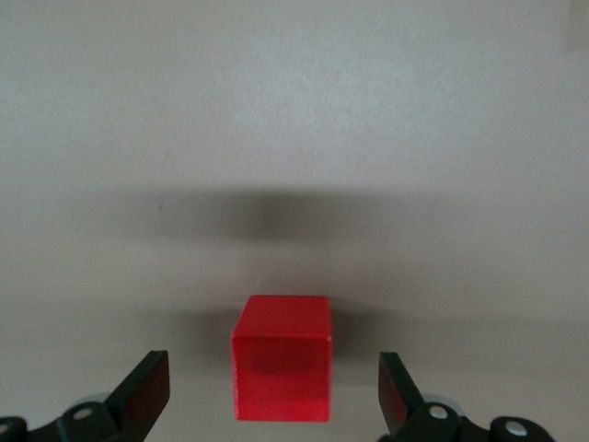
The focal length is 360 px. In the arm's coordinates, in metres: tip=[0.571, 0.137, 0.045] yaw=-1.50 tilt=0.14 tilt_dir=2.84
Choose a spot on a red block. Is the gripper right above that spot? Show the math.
Red block: pixel (281, 357)
Spot straight below the gripper: (276, 351)
Error right in the image: about 0.002 m
Error up in the image: about -0.003 m
Image right, in the arm's axes = (cos(yaw), sin(yaw)) = (cos(-1.50), sin(-1.50)) = (0.071, -0.997)
Image up, in the arm's axes = (-sin(yaw), cos(yaw)) = (0.997, 0.071)
Move = error right * image right + error up * image up = 0.002 * (0.071, -0.997) + (-0.003) * (0.997, 0.071) = (-0.003, -0.002) m
Goal = tip + move = (0.571, 0.137) + (-0.003, -0.002) = (0.568, 0.135) m
Length of the move = sqrt((-0.003)^2 + (-0.002)^2) = 0.004 m
Lined up (within 0.02 m)? 0.004 < 0.02, so yes
